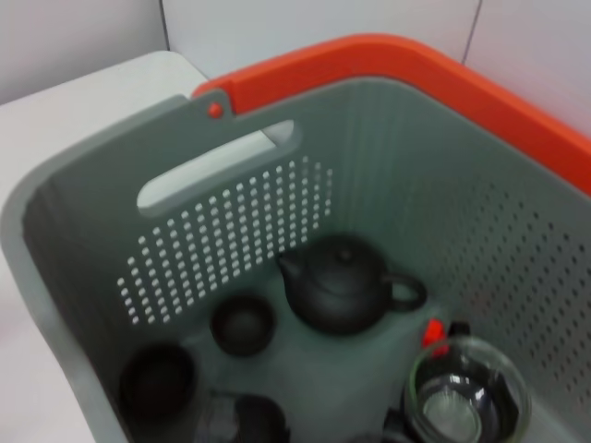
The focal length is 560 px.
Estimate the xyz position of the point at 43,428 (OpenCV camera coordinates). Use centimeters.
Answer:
(-17.0, 13.6, 37.3)

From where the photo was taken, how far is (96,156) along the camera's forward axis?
0.887ft

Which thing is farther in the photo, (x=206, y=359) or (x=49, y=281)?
(x=206, y=359)

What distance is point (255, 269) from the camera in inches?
16.29

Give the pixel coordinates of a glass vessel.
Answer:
(466, 401)

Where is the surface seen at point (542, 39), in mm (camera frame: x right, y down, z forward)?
(123, -94, 288)

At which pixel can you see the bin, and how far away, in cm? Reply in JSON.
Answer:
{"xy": [231, 221], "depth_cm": 36.7}

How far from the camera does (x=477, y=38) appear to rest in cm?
31.8

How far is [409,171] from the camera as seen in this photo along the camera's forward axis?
0.376 metres

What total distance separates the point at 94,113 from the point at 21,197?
35.6cm

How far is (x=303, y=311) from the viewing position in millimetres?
396

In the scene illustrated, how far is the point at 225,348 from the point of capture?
15.35 inches

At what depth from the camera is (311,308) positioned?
0.389m

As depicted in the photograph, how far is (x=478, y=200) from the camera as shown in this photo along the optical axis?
343 millimetres

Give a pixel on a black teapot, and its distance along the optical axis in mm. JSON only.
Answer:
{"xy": [340, 291], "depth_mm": 381}

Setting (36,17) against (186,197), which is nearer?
(186,197)

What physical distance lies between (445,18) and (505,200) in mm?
112

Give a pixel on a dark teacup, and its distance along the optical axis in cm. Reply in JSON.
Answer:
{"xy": [241, 324], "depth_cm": 40.5}

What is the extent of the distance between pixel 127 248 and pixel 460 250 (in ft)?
0.701

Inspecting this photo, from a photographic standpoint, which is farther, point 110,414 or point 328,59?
point 328,59

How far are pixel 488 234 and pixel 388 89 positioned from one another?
0.110 metres
